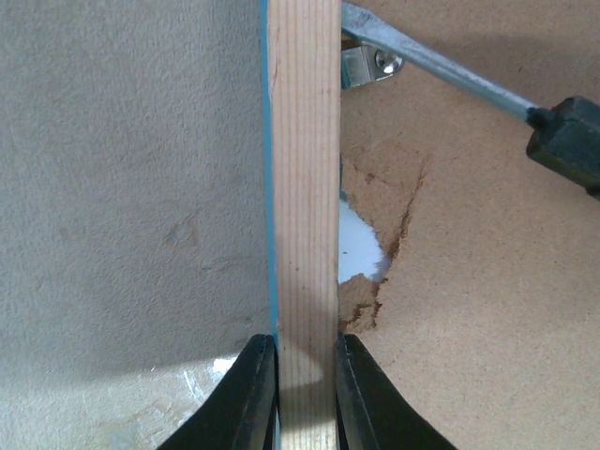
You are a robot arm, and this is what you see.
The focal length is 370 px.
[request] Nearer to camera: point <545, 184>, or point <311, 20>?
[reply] point <311, 20>
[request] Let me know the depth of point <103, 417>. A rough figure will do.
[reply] about 0.10m
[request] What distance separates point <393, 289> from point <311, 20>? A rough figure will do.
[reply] about 0.06m
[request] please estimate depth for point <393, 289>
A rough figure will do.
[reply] about 0.09m
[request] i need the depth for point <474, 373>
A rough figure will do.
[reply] about 0.10m
